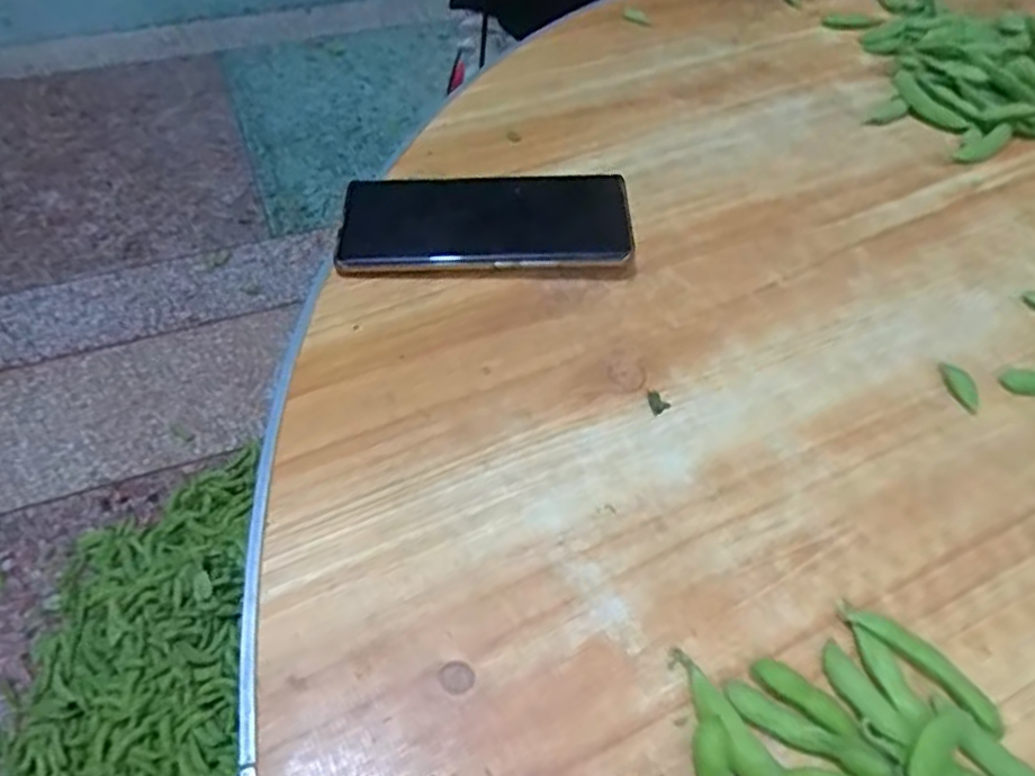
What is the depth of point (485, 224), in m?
0.413
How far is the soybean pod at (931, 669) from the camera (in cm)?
28.3
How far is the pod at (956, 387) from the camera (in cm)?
37.0
